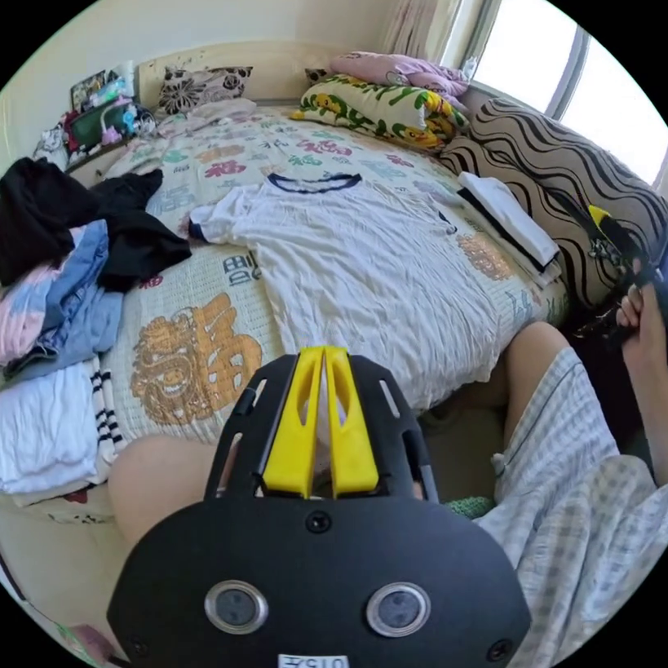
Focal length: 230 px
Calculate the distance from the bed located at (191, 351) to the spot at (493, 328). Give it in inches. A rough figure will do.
22
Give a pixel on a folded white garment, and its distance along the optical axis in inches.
(510, 217), 23 in
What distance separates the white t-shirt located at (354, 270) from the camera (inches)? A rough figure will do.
17
